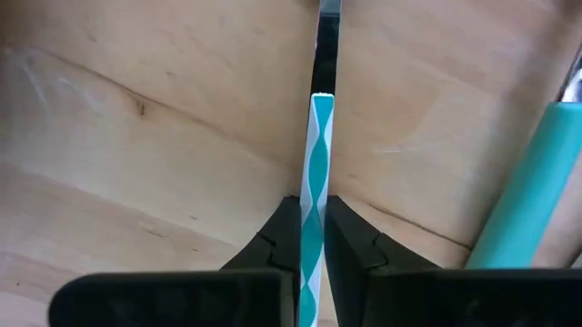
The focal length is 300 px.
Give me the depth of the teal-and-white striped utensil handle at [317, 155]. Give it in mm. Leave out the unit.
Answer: 92
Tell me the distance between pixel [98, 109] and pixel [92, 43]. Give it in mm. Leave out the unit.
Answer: 20
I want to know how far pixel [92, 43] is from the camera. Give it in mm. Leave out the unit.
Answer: 83
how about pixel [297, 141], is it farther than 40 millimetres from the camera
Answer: Yes.
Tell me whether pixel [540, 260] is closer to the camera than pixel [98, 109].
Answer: No.
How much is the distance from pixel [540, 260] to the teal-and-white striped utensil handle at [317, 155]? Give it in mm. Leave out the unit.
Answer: 105
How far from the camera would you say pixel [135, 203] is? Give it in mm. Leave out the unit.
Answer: 107
